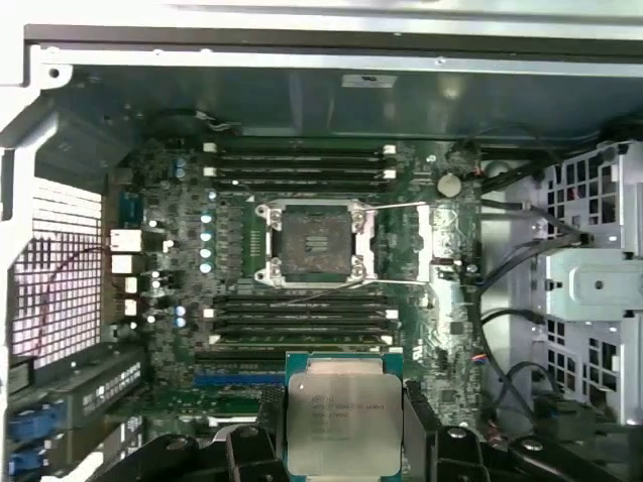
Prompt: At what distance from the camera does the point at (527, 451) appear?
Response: 10 cm.

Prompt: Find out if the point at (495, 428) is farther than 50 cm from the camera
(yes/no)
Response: no

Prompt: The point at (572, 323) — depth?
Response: Maybe 32 cm.

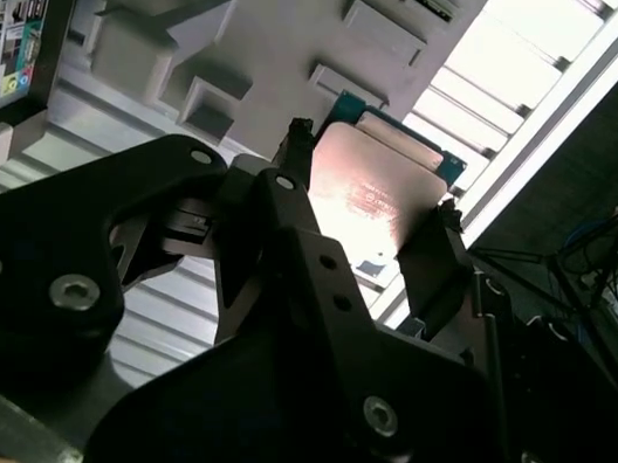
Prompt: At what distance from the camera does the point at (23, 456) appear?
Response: 6 cm.

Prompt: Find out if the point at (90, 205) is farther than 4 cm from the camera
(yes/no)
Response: yes

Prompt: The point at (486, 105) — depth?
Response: Maybe 33 cm.

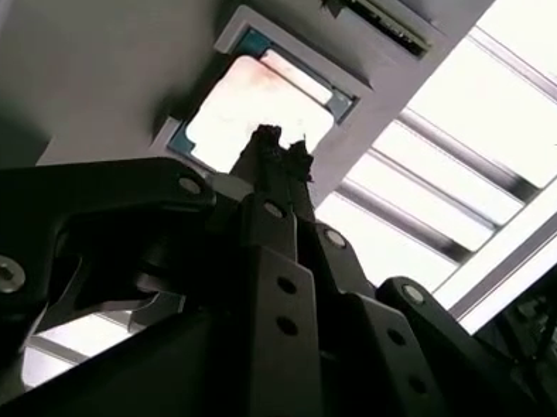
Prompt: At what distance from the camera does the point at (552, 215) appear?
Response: 26 cm.

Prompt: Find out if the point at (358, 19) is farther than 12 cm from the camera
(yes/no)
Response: yes

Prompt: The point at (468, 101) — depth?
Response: Maybe 23 cm.

